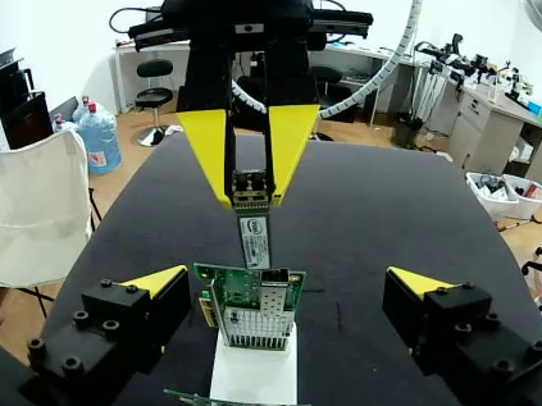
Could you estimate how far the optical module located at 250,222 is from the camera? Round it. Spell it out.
thirteen centimetres
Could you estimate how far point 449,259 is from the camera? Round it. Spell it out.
thirty-three centimetres
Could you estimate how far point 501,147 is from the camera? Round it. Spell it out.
one hundred thirty-eight centimetres
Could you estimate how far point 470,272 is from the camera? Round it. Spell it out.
thirty-one centimetres
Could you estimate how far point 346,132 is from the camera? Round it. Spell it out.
two hundred thirty-four centimetres
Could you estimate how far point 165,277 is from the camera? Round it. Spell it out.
ten centimetres
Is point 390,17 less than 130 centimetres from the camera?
no
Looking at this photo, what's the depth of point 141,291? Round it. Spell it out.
eight centimetres
